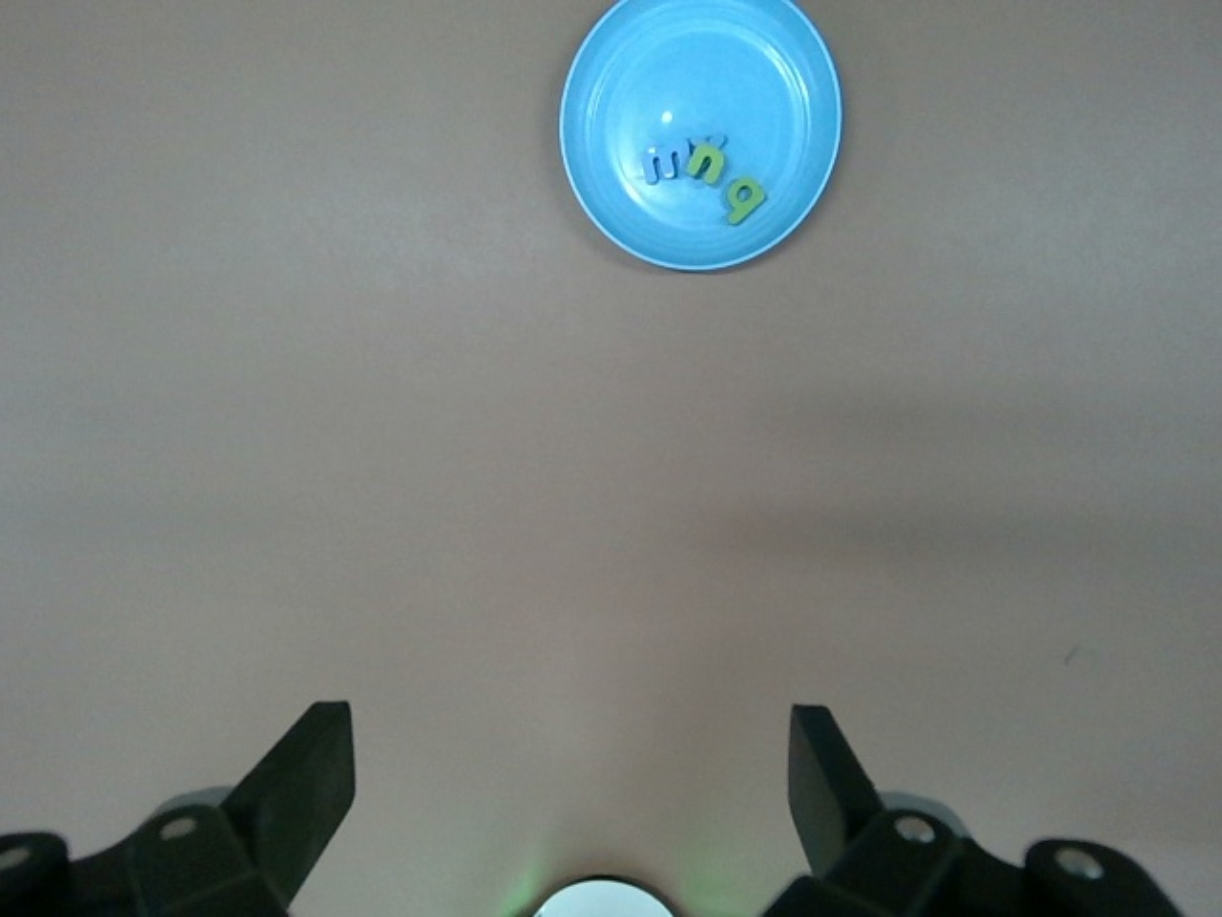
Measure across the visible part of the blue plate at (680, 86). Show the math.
True size ≈ 19.9 cm
Edges: (560, 135), (839, 135)
Size in pixels = 839 − 560 = 279 px
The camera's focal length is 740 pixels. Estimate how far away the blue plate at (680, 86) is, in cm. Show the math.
Distance = focal length × true size ÷ size in pixels = 740 × 19.9 ÷ 279 = 52.8 cm
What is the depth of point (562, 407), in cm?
59.5
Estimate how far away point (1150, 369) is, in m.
0.56
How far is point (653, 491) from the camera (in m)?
0.60
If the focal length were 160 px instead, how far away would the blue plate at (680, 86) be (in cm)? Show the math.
Distance = focal length × true size ÷ size in pixels = 160 × 19.9 ÷ 279 = 11.4 cm
